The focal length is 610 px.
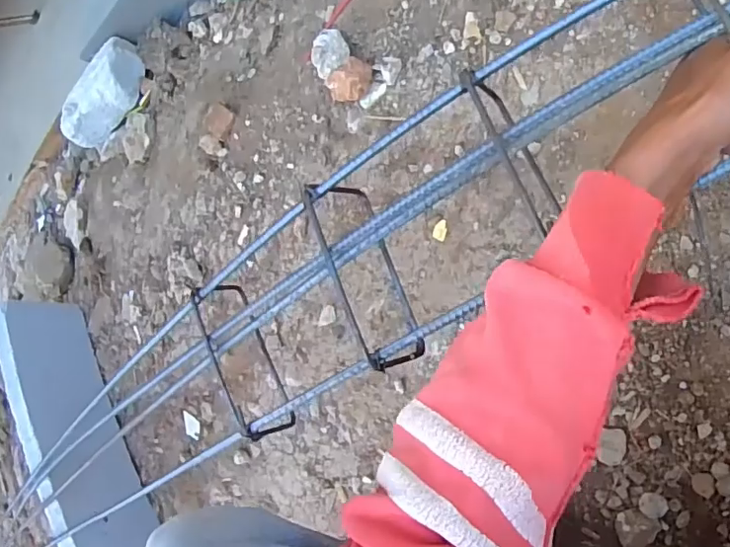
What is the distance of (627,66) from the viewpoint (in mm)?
319

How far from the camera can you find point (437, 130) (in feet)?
2.229

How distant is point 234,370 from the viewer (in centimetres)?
87.4

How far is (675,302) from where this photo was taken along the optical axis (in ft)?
0.956

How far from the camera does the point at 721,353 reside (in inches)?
18.78

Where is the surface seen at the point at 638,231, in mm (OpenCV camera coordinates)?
(132, -21, 272)

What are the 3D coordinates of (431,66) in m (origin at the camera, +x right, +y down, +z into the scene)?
(0.067, -0.240, 0.682)

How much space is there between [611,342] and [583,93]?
0.515 ft

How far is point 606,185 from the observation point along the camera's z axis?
0.274m

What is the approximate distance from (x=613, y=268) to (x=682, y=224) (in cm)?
28.2

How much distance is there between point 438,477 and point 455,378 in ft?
0.157

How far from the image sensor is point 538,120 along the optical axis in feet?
1.164

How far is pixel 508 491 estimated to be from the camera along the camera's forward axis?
0.817ft

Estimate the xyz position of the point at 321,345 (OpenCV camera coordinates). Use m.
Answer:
(-0.059, 0.092, 0.790)

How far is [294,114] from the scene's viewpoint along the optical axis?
2.684ft

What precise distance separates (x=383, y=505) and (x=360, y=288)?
1.598ft
